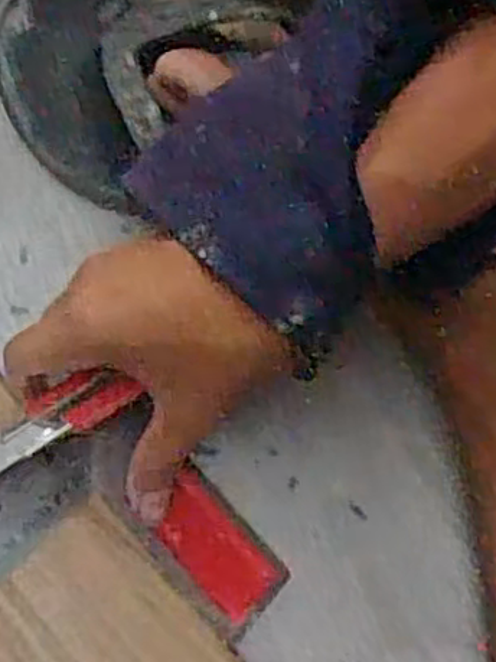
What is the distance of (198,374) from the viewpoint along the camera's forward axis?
14.43 inches

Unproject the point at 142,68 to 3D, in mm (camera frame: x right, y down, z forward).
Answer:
(-48, -118, 401)

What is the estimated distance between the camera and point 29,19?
42.2 cm

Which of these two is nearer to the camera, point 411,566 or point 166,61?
point 166,61

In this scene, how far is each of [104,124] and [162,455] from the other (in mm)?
149

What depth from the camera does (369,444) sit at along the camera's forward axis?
0.45m

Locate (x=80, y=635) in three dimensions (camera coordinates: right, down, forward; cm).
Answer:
(-6.9, 12.4, 38.5)

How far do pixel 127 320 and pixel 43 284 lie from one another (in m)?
0.10

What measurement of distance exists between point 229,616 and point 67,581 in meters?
0.08

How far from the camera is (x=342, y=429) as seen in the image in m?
0.45

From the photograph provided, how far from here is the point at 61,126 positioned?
1.350 feet

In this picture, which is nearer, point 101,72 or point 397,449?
point 101,72

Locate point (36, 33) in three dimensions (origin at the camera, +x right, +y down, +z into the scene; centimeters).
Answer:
(-10.1, -14.2, 41.9)

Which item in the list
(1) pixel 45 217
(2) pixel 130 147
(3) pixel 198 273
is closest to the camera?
(3) pixel 198 273

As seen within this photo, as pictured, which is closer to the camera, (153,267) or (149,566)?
(153,267)

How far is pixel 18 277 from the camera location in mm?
438

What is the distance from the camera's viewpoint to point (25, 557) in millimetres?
382

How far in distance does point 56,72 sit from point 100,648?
253 mm

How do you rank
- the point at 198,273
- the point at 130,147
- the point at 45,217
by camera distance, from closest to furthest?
the point at 198,273, the point at 130,147, the point at 45,217

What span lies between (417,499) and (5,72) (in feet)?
0.93

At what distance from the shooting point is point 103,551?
0.40 meters

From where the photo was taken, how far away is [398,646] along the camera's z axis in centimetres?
44.3

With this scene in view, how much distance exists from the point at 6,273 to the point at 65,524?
4.90 inches
